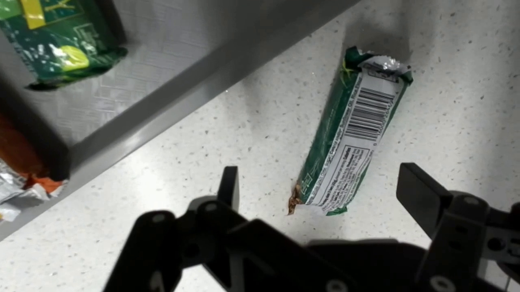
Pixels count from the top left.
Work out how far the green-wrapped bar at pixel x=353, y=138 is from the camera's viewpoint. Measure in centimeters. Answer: 19.0cm.
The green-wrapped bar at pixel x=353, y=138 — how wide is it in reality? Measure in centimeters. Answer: 4.0cm.
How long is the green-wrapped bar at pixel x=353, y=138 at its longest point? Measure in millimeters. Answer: 110mm.
